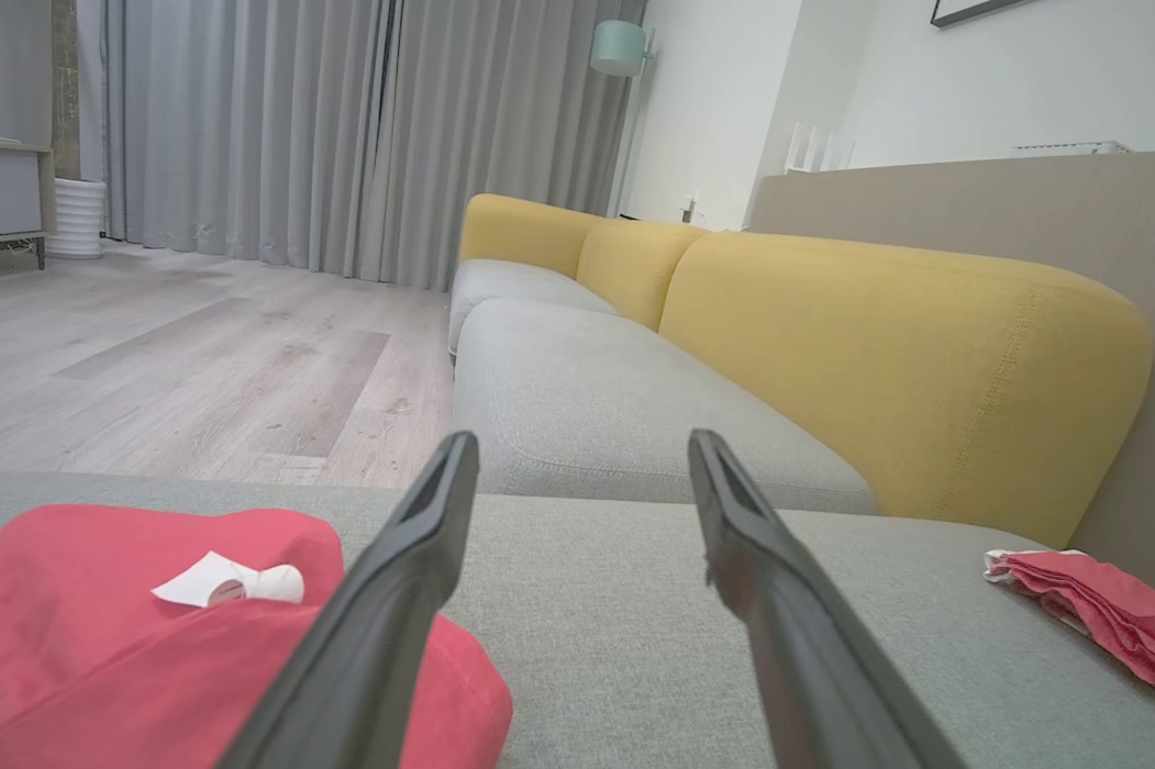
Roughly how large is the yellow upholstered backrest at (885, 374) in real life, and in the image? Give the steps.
Physical size ≈ 107.4 cm
Edge pixels: (659, 330), (1131, 422)
Apparent size = √((1131 − 659)² + (422 − 330)²) = 481 px
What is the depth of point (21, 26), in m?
2.106
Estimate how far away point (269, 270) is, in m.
2.941
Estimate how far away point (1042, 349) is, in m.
0.658
